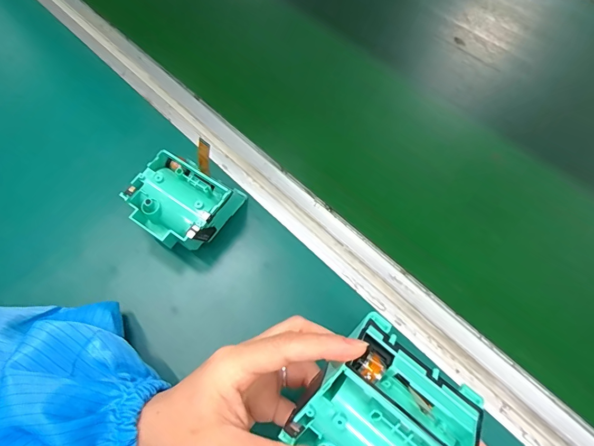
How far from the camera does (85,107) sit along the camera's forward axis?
91.4 cm

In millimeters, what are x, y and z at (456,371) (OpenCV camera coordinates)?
(115, 107, 301)

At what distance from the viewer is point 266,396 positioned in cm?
23.8

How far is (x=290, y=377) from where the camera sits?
0.793 feet

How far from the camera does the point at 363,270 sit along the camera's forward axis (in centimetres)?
33.1

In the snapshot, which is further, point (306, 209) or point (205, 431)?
point (306, 209)

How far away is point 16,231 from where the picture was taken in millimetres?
1027

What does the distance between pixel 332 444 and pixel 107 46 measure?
0.452 m

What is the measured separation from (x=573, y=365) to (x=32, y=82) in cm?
113.3

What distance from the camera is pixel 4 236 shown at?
1.016 m

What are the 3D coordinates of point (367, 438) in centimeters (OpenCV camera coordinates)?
(3.3, 10.3, 19.6)

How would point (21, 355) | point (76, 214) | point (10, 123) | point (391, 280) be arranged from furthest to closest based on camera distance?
point (76, 214) → point (10, 123) → point (391, 280) → point (21, 355)

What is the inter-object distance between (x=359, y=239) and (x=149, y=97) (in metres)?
0.263

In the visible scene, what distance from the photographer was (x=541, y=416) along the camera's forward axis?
0.285m

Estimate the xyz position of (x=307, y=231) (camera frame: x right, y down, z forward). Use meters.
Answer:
(0.008, 0.007, 0.342)

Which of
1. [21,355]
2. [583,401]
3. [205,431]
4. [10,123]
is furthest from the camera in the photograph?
[10,123]

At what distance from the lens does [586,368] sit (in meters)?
0.717

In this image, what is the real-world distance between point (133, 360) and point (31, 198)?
95.4 centimetres

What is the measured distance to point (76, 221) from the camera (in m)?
1.080

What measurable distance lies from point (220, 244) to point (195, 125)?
135 mm

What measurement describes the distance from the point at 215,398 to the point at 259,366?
29mm

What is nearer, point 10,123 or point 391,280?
point 391,280

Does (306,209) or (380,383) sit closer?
(380,383)
